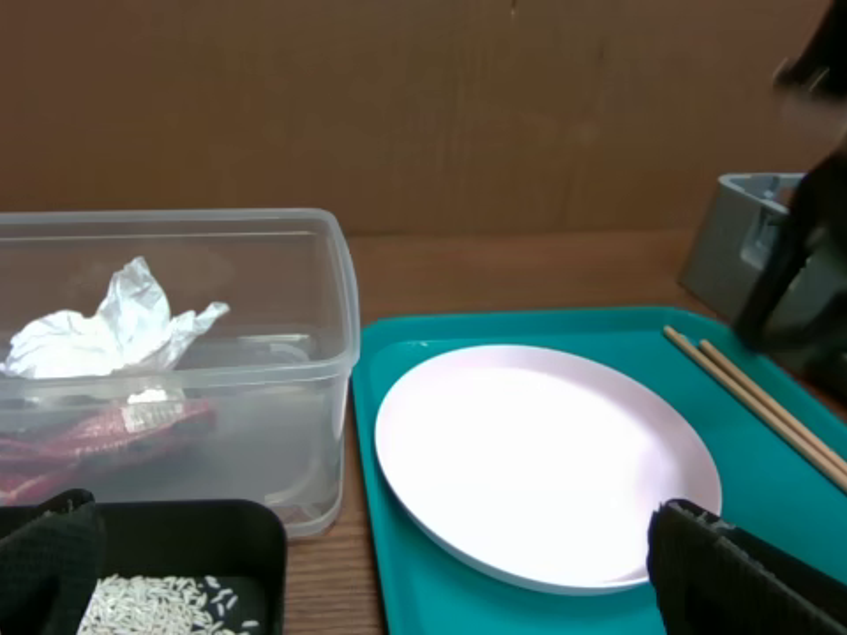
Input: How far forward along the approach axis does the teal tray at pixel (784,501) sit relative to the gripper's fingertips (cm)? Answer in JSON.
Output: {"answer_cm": 17.3}
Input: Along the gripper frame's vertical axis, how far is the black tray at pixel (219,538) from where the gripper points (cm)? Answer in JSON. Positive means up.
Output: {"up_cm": -12.8}
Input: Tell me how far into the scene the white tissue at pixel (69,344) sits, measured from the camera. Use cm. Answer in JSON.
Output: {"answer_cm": 33.9}
